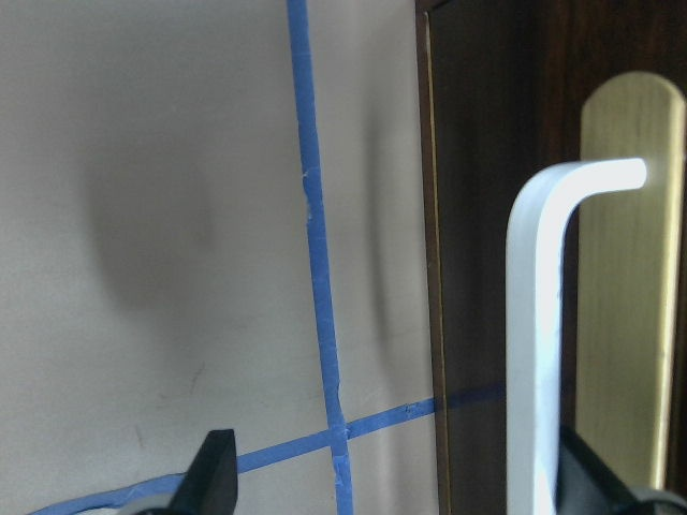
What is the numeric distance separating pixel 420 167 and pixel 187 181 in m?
0.125

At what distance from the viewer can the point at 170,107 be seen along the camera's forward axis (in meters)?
0.228

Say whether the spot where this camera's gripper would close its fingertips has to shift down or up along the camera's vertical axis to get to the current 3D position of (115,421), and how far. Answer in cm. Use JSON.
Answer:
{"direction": "down", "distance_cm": 2.0}

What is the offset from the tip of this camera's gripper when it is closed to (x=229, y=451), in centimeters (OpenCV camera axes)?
(-4.5, -0.4, -2.2)

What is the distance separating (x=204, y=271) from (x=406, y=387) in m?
0.137

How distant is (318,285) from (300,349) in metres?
0.036

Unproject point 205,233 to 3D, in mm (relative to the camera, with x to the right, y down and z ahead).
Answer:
(-68, -13, 242)

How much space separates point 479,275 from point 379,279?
2.33 inches

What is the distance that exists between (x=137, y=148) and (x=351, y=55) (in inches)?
4.53

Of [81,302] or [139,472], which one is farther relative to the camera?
[139,472]

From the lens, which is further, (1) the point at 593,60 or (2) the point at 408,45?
(2) the point at 408,45

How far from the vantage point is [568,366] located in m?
0.168

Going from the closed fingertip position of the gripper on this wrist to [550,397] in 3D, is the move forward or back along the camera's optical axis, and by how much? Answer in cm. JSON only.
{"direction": "back", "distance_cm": 2.8}

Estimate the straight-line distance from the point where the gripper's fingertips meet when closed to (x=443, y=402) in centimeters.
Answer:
14.4

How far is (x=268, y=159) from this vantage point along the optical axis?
24.7cm

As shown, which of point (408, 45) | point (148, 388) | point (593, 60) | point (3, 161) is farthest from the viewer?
point (408, 45)

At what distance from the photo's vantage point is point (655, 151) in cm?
13.5

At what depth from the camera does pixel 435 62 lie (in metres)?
0.253

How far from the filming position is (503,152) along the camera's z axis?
211 millimetres

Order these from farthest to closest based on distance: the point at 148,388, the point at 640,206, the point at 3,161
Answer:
the point at 148,388 > the point at 3,161 > the point at 640,206

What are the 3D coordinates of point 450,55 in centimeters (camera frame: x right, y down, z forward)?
(5.0, -9.8, 24.0)

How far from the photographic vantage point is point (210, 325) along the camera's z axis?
24.9 centimetres

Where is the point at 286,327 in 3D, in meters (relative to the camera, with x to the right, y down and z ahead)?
(-0.032, 0.036, 0.264)

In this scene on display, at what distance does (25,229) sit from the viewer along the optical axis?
21.4 cm

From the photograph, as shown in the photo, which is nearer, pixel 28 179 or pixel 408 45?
pixel 28 179

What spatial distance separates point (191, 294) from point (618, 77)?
0.197 meters

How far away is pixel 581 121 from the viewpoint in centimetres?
16.8
